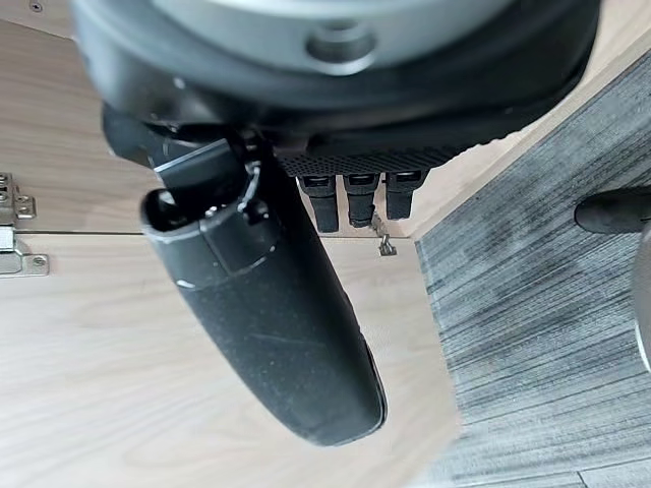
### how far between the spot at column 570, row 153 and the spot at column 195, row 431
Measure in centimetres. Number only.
70.5

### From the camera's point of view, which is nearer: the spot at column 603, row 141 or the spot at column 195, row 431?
spot at column 195, row 431

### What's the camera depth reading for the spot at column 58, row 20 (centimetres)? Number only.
39.6

